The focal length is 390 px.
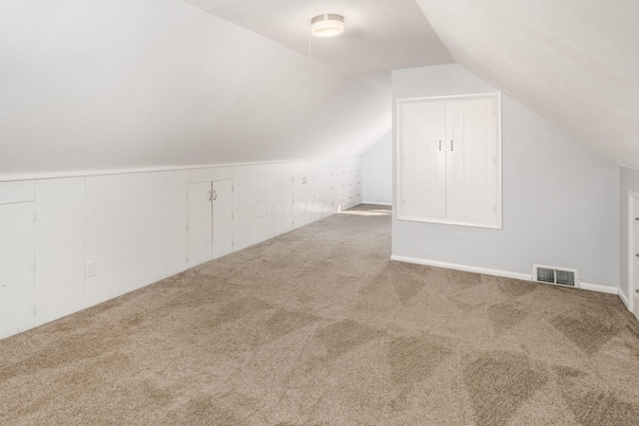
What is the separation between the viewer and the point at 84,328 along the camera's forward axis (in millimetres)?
2908

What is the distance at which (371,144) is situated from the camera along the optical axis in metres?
8.97

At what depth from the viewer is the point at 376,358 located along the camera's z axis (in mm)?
2440

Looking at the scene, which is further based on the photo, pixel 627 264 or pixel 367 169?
pixel 367 169

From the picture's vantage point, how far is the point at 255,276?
13.5 feet

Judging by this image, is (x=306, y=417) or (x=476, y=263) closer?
(x=306, y=417)

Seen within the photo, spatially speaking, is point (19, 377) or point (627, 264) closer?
point (19, 377)

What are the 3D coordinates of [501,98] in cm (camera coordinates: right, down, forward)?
(185, -116, 389)

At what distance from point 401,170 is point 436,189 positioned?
0.47 metres

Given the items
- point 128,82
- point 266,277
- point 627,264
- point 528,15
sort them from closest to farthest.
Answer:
point 528,15 → point 128,82 → point 627,264 → point 266,277

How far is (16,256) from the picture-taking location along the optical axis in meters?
2.81

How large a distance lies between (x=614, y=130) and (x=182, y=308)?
3295 millimetres

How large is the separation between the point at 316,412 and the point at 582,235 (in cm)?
318

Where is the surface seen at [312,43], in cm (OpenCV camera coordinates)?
(-6, -153, 346)

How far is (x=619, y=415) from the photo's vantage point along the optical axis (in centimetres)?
187

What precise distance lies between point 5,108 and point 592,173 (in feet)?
15.2

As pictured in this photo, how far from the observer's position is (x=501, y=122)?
12.9ft

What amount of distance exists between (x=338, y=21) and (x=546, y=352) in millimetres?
2652

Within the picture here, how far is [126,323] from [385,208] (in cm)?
657

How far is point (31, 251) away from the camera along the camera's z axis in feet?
9.52

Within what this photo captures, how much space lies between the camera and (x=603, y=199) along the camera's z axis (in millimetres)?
3590

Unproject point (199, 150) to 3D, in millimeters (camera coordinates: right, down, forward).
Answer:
(-1300, -677, 4159)

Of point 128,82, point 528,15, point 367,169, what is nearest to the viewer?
point 528,15
